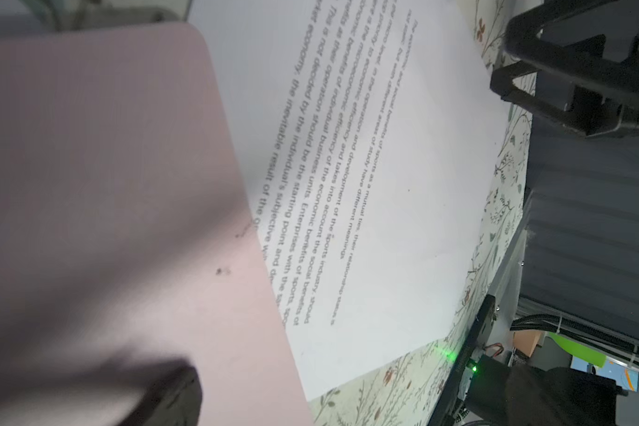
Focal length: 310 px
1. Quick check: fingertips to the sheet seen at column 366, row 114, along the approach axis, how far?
7.8 centimetres
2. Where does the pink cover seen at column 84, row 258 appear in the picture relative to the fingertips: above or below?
above
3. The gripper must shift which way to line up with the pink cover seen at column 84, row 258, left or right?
left
